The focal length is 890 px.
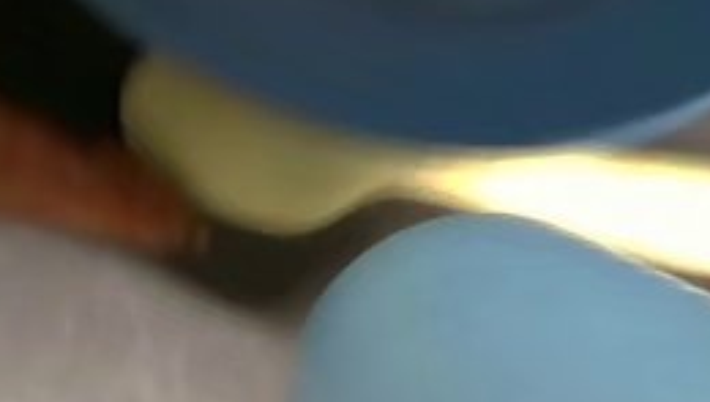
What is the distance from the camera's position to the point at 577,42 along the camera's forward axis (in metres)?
0.160

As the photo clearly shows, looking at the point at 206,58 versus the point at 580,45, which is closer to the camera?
the point at 206,58

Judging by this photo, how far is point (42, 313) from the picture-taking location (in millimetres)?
151

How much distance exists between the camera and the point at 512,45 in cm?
15.9

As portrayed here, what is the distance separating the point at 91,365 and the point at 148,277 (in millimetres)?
19

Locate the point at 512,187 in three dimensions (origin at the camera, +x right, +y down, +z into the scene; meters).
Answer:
(0.032, -0.002, 0.190)

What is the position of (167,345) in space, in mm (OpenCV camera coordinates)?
(-36, 27, 164)

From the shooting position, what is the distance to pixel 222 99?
15.3 cm

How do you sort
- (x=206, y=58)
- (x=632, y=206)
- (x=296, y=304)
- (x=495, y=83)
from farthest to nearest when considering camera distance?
(x=632, y=206), (x=296, y=304), (x=495, y=83), (x=206, y=58)

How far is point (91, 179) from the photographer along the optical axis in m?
0.137

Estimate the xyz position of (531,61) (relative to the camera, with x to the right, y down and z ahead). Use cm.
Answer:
(2.9, -2.3, 15.4)

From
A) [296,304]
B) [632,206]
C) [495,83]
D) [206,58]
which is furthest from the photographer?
[632,206]

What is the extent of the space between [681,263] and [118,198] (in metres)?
0.139

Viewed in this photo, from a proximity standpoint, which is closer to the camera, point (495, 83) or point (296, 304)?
point (495, 83)

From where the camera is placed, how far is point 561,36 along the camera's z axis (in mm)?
162

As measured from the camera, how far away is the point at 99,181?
13.8 cm

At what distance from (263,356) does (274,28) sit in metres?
0.070

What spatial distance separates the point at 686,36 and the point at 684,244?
0.237 feet

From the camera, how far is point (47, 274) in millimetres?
151

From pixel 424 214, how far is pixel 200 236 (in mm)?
48

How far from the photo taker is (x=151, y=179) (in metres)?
0.147

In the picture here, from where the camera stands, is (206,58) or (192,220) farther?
(192,220)

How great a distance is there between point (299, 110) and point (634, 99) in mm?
59
